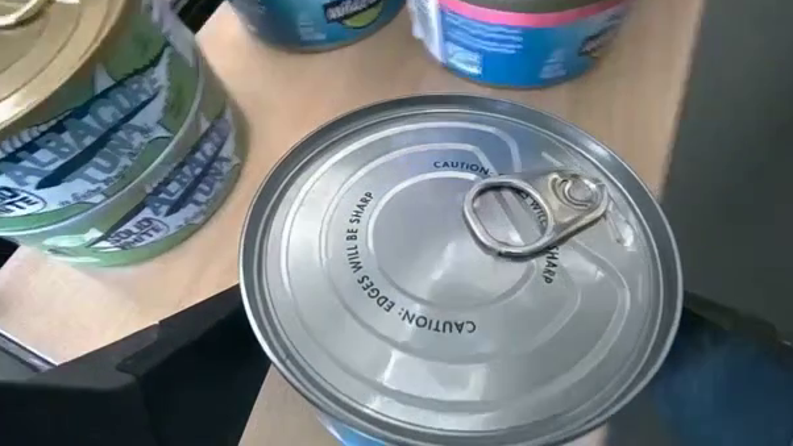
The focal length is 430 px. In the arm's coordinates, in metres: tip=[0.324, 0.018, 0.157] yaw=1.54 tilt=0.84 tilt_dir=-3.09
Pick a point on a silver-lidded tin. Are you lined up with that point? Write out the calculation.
Silver-lidded tin: at (460, 300)
Where the gripper would land, going straight down: (448, 287)
Gap right in the picture ≈ 0.002 m
Gap up in the picture ≈ -0.012 m
Picture right, in the arm's axes = (cos(yaw), sin(yaw)) = (cos(1.54), sin(1.54)) = (0.031, 1.000)
Picture up, in the arm's axes = (-sin(yaw), cos(yaw)) = (-1.000, 0.031)
Move = gap right × picture right + gap up × picture up = 0.002 × (0.031, 1.000) + (-0.012) × (-1.000, 0.031) = (0.012, 0.002) m
Goal = tip + move = (0.324, 0.018) + (0.012, 0.002) = (0.336, 0.020) m
Length of the move = √(0.012² + 0.002²) = 0.012 m
Lined up (within 0.02 m)? 0.012 < 0.02, so yes
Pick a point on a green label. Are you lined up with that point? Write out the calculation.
Green label: at (75, 129)
Where the gripper would land, going straight down: (448, 287)
Gap right in the picture ≈ -0.084 m
Gap up in the picture ≈ 0.028 m
Picture right, in the arm's axes = (cos(yaw), sin(yaw)) = (cos(1.54), sin(1.54)) = (0.031, 1.000)
Picture up, in the arm's axes = (-sin(yaw), cos(yaw)) = (-1.000, 0.031)
Move = gap right × picture right + gap up × picture up = -0.084 × (0.031, 1.000) + 0.028 × (-1.000, 0.031) = (-0.031, -0.083) m
Goal = tip + move = (0.324, 0.018) + (-0.031, -0.083) = (0.293, -0.065) m
Length of the move = √((-0.031)² + (-0.083)²) = 0.089 m
Lined up (within 0.02 m)? 0.089 ≥ 0.02, so no
